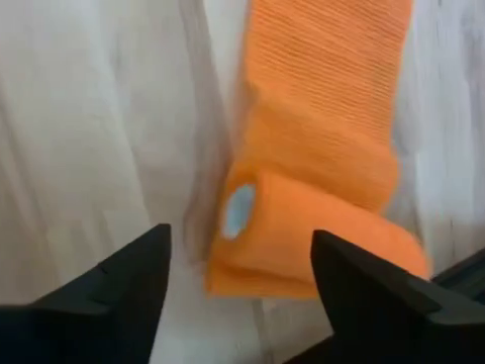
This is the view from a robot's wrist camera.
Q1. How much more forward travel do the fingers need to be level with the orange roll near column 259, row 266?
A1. 1.3 centimetres

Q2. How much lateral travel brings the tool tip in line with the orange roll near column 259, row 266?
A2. 0.7 centimetres right

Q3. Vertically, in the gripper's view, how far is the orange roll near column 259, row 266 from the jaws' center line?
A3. 2.0 centimetres down

